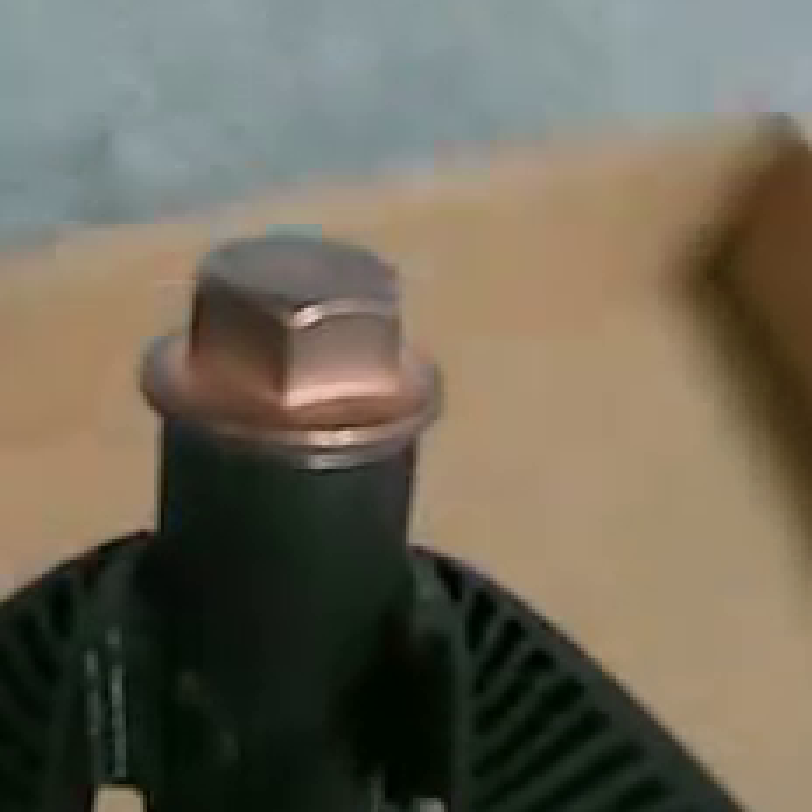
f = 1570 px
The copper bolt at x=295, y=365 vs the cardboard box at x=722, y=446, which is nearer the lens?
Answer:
Should be the copper bolt.
